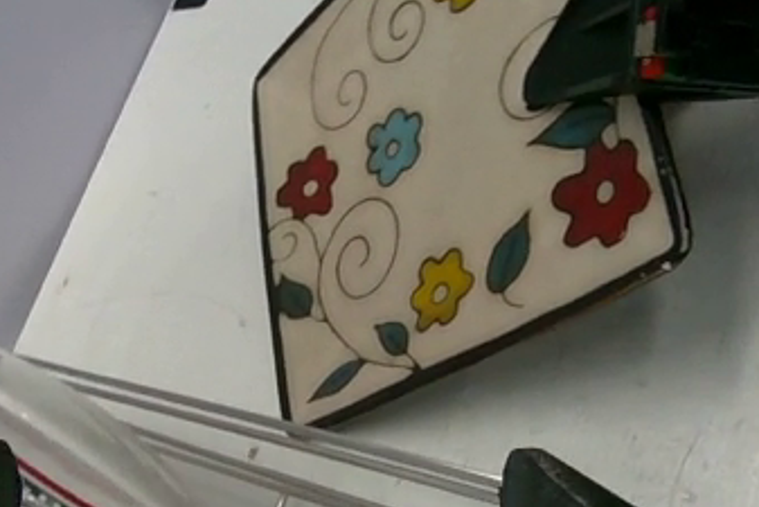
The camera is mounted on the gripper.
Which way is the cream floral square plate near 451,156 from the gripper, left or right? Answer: right
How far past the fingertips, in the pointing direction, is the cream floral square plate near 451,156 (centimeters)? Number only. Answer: 22
